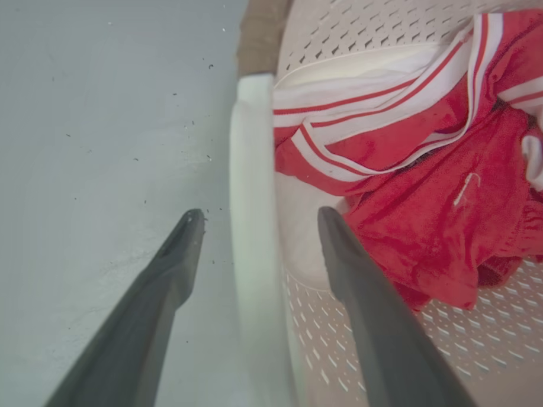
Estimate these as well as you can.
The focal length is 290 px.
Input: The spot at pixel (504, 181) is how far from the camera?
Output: 19.9 centimeters.
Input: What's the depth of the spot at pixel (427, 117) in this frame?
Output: 21.2 centimeters.
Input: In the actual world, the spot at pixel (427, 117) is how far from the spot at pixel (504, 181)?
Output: 6.8 centimeters.
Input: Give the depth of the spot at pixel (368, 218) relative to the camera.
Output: 22.4 centimeters.
